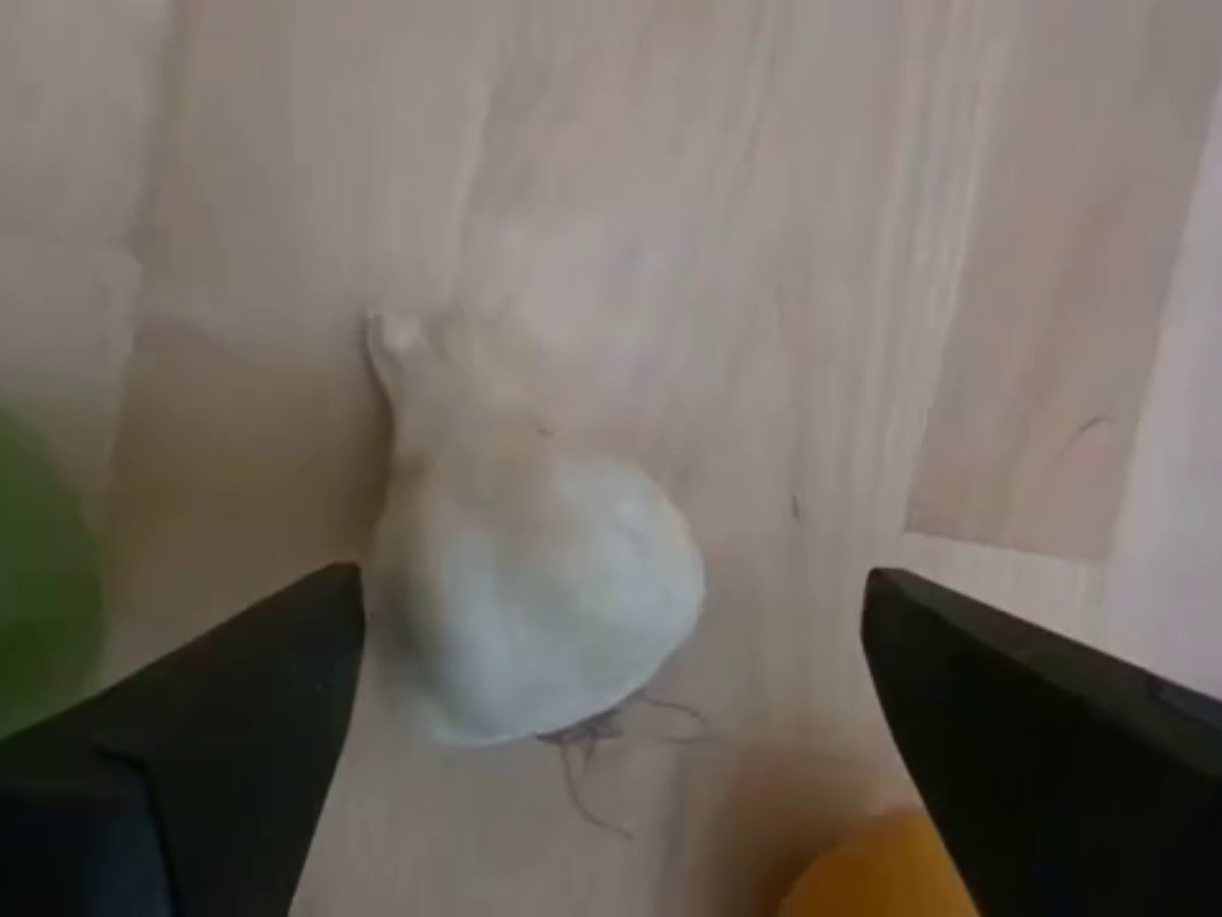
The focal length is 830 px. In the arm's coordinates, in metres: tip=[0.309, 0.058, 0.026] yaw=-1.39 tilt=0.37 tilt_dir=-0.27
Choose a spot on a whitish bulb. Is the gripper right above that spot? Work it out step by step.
Whitish bulb: pixel (533, 564)
Going straight down, the gripper lands at: (621, 605)
Offset right in the image ≈ -0.013 m
Offset up in the image ≈ 0.006 m
Image right, in the arm's axes = (cos(yaw), sin(yaw)) = (cos(-1.39), sin(-1.39)) = (0.180, -0.984)
Image up, in the arm's axes = (-sin(yaw), cos(yaw)) = (0.984, 0.180)
Move = offset right × image right + offset up × image up = -0.013 × (0.180, -0.984) + 0.006 × (0.984, 0.180) = (0.004, 0.014) m
Target = tip + move = (0.309, 0.058) + (0.004, 0.014) = (0.313, 0.072) m
Length of the move = √(0.004² + 0.014²) = 0.015 m
Lined up (within 0.02 m)? 0.015 < 0.02, so yes
